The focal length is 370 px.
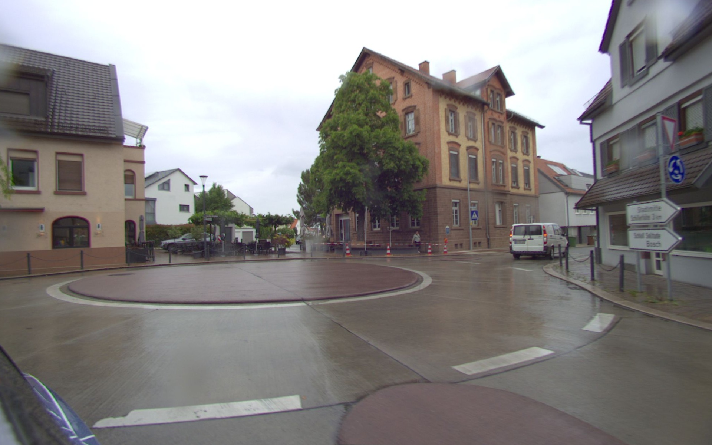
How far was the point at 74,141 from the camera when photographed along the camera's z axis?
18759 mm

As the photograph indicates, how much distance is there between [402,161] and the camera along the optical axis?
78.1ft

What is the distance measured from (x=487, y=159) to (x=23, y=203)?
104 ft

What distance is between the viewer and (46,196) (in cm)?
1820

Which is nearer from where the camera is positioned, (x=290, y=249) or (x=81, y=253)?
(x=81, y=253)

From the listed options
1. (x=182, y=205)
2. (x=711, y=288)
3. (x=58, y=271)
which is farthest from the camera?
(x=182, y=205)

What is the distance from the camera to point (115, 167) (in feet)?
65.5

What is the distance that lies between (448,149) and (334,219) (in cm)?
1319

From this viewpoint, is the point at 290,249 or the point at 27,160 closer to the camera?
the point at 27,160

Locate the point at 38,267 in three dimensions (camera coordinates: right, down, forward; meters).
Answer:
(-15.07, 2.15, 17.83)

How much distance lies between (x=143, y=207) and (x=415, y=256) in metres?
18.4

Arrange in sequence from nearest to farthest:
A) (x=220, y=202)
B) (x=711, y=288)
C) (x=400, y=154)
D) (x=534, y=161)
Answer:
(x=711, y=288)
(x=400, y=154)
(x=534, y=161)
(x=220, y=202)

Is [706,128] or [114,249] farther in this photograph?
[114,249]

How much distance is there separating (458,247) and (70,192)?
989 inches

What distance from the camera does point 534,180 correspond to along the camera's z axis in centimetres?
3941

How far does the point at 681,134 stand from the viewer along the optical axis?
8.98 m

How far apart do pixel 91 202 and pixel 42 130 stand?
3.85 m

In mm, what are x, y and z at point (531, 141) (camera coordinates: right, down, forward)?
(19203, -8217, 39336)

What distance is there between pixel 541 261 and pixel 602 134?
26.0 feet

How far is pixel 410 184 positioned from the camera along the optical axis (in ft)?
83.3

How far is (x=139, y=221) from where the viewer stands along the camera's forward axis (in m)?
22.4

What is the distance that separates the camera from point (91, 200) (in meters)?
19.2

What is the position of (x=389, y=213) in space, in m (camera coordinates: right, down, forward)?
(2.72, -0.50, 25.51)
